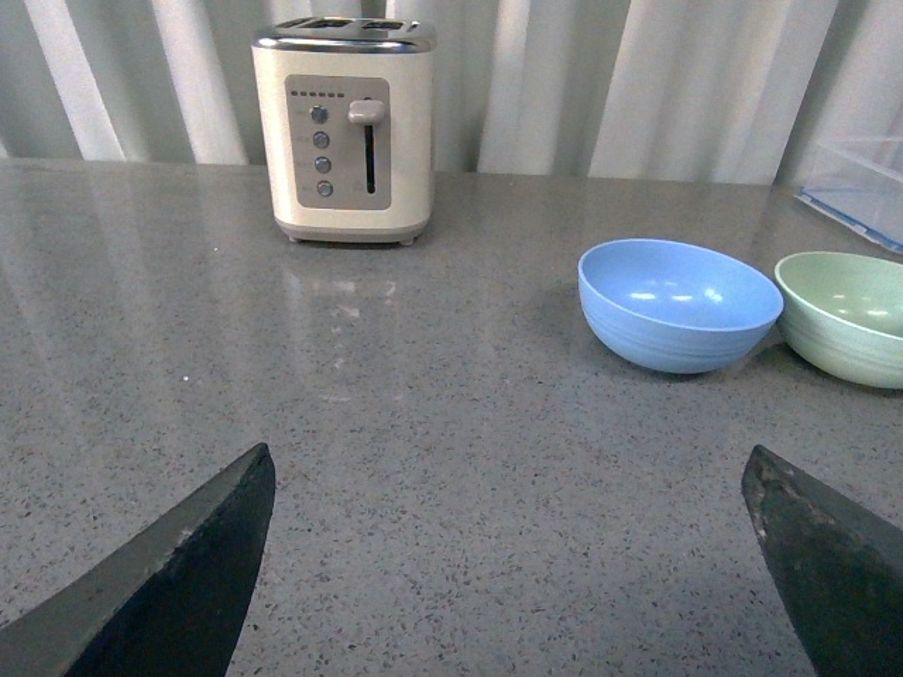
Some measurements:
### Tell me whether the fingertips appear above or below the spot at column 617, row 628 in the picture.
Above

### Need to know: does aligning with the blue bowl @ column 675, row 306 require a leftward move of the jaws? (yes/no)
No

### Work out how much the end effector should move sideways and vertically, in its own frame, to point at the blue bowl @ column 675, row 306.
Right by 164 mm, down by 120 mm

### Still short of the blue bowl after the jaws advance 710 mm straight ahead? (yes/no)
No

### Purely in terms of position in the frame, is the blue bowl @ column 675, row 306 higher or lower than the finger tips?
Higher

